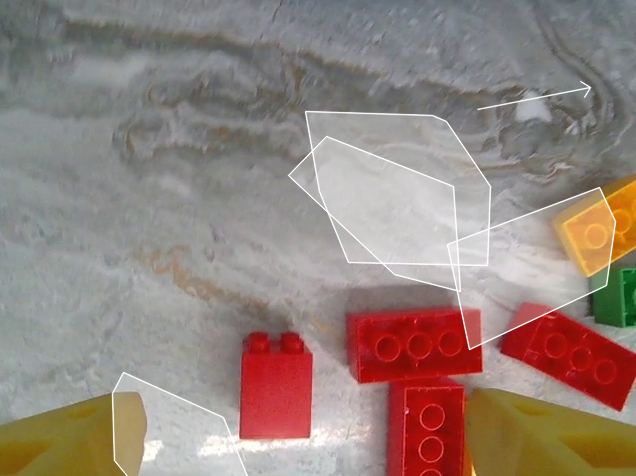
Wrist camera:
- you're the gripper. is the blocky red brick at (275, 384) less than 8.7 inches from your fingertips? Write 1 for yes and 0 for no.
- 1
